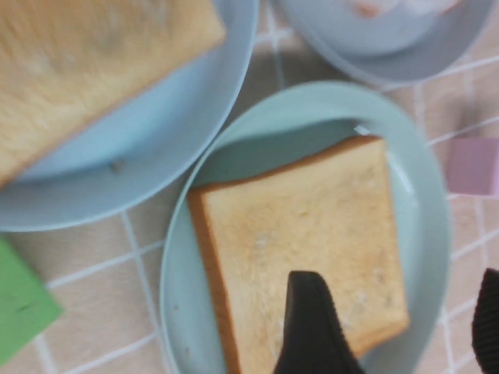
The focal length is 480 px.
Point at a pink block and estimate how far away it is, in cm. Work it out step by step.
Pixel: (490, 172)
Edges: (487, 196), (495, 138)
Size in the image = √((495 - 487)² + (196 - 138)²) = 59 px
Actual size ≈ 3.6 cm
Distance from the camera = focal length · actual size / size in the image = 480 · 3.6 / 59 = 29.3 cm
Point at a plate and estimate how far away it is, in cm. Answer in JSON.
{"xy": [319, 113], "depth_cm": 25.8}
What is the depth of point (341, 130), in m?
0.27
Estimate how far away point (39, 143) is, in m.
0.18
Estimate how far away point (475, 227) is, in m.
0.35
